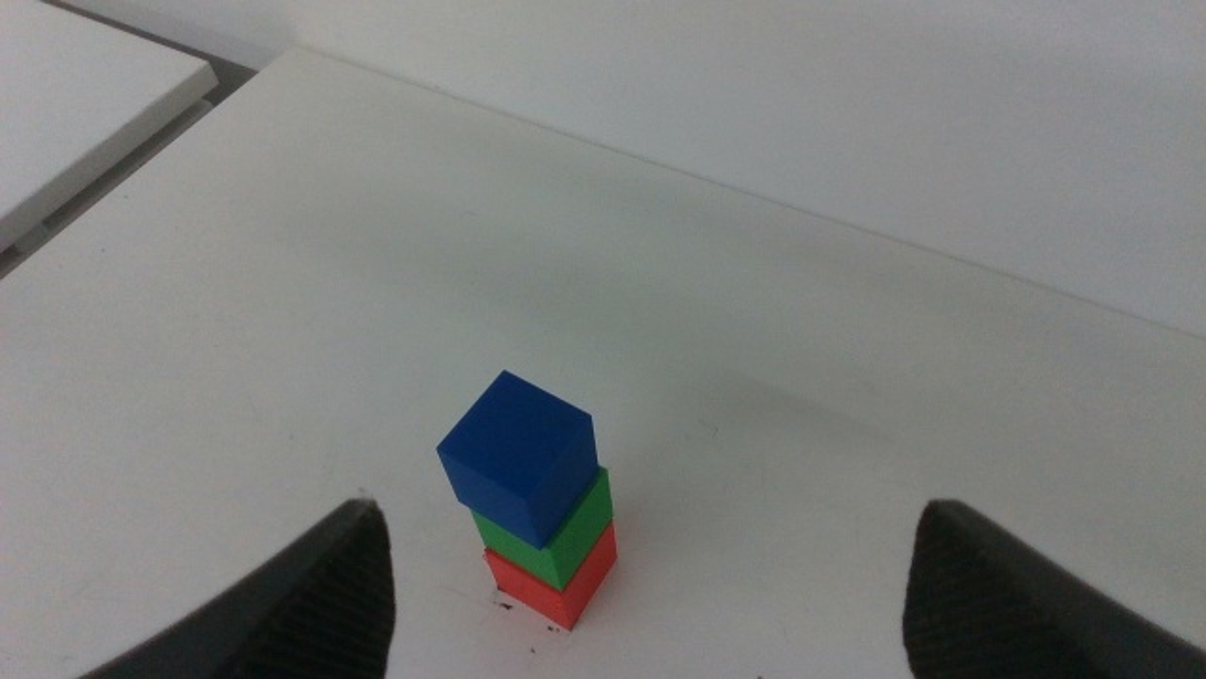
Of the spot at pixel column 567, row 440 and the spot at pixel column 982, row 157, the spot at pixel column 567, row 440 is higher.
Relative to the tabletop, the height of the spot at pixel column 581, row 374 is 0.0 inches.
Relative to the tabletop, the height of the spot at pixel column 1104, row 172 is 4.3 inches.
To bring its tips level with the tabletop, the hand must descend 14.0 inches.
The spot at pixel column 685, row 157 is 0.6 inches above the tabletop.
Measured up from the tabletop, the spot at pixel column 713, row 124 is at 2.2 inches.
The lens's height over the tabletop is 18.5 inches.
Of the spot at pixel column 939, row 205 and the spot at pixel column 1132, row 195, the spot at pixel column 1132, row 195 is higher.
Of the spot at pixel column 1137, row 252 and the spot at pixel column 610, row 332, the spot at pixel column 1137, row 252 is higher.
